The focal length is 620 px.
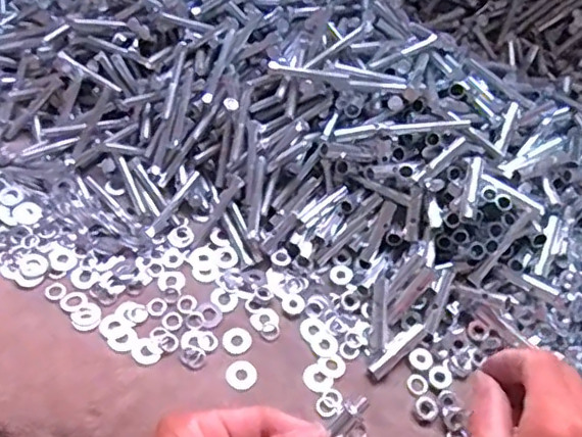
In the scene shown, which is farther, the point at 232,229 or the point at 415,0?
the point at 415,0

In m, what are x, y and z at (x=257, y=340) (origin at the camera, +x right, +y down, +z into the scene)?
(-0.021, 0.075, 0.381)

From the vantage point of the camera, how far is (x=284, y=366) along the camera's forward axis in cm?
37.3

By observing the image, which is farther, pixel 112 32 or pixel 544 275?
pixel 112 32

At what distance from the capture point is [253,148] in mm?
420

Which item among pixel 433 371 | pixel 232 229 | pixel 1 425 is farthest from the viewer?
pixel 232 229

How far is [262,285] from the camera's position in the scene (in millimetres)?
400

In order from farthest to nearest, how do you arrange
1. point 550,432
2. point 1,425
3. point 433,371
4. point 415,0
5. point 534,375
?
point 415,0 → point 433,371 → point 1,425 → point 534,375 → point 550,432

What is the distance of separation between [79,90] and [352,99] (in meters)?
0.199

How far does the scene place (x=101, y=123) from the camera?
1.440ft

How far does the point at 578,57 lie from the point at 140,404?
42.8 cm

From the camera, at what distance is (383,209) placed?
415 mm

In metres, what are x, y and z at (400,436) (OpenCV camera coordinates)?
(0.064, 0.126, 0.356)

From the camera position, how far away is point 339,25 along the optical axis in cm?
45.3

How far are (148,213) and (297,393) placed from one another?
0.517 ft

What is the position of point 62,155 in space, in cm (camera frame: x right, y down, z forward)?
(-16.1, -4.4, 43.5)

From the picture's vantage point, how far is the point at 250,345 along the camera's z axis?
37.8cm

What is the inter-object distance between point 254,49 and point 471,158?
17.0 centimetres

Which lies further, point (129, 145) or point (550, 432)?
point (129, 145)

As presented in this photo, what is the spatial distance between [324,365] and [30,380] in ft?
0.554

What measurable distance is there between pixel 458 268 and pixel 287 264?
0.112 m

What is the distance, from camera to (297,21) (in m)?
0.450

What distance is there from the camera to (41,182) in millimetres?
420
